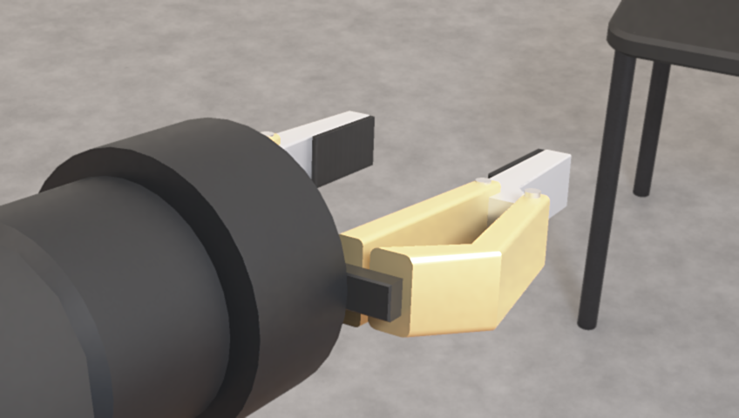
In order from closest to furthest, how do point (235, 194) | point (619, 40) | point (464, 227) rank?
point (235, 194)
point (464, 227)
point (619, 40)

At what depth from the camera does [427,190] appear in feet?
6.789

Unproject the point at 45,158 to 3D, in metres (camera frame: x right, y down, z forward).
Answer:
(-0.553, -0.086, 2.131)

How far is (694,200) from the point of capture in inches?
80.97

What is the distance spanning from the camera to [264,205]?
27.8 cm

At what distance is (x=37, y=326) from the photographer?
23.2 cm

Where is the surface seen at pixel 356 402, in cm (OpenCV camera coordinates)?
(-1.7, 25.4, 163.2)

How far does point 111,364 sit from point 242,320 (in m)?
0.038

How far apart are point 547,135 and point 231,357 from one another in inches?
78.40

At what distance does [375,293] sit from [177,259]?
0.053m

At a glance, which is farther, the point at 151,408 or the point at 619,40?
the point at 619,40

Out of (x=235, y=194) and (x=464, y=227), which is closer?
(x=235, y=194)

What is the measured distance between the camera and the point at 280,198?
0.929 ft

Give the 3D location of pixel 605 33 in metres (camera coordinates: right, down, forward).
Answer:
(0.490, -0.365, 2.590)

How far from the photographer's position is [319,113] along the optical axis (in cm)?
228.2

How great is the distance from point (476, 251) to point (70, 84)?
2.159 metres

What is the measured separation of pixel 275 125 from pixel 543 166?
6.193 ft

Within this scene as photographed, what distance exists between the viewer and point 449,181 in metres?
2.093

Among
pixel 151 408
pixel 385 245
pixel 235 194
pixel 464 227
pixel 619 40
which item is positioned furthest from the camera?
pixel 619 40

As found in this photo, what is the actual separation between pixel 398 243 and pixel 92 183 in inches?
3.11

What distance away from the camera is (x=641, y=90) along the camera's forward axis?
238.2 centimetres

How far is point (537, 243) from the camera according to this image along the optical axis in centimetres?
33.2
